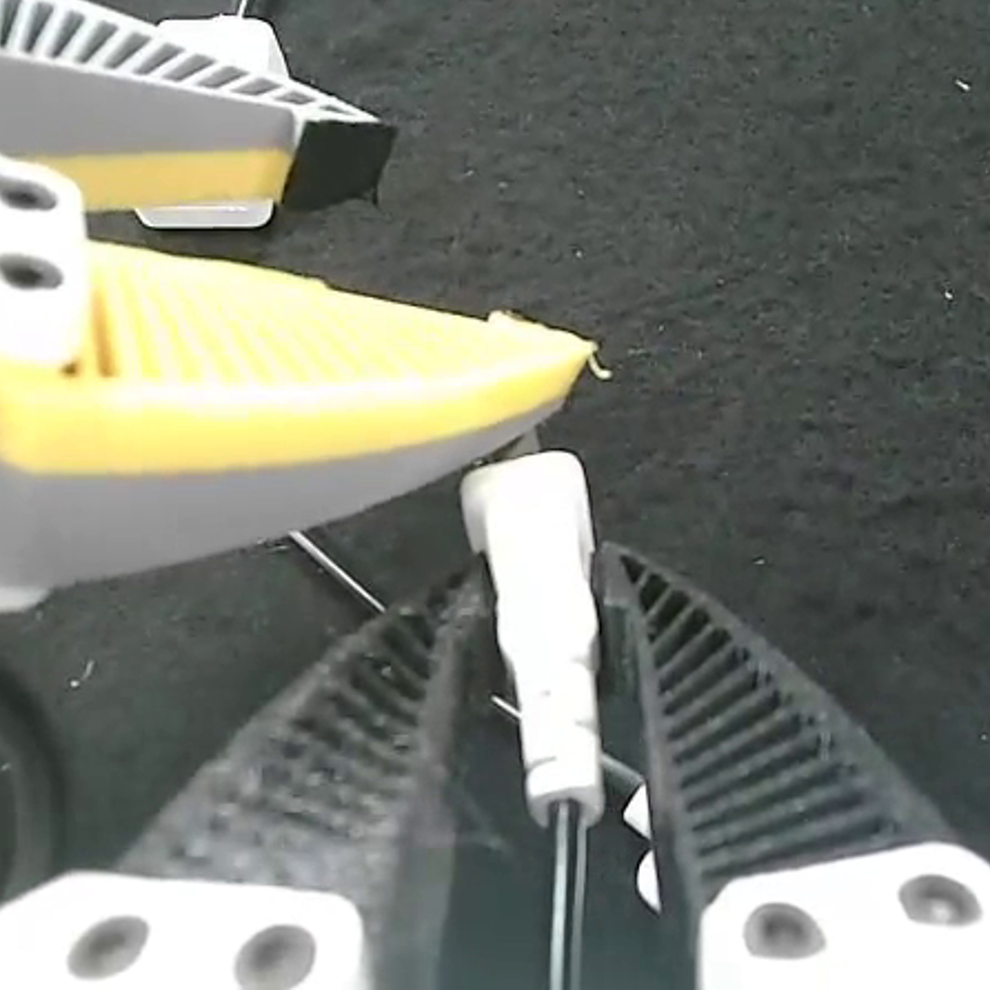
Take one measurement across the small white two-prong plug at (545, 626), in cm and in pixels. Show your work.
Physical size ~ 4.0 cm
Opposite edges: (518, 459), (575, 802)
Size in pixels = sqrt((575 - 518)**2 + (802 - 459)**2) = 348 px
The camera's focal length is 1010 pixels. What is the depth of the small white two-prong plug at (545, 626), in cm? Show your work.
Distance = focal length * physical size / size in pixels = 1010 * 4.0 / 348 = 11.6 cm
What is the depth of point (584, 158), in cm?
24.5
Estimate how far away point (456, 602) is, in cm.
11.3
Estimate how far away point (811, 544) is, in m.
0.199
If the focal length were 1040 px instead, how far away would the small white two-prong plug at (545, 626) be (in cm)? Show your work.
Distance = focal length * physical size / size in pixels = 1040 * 4.0 / 348 = 12.0 cm
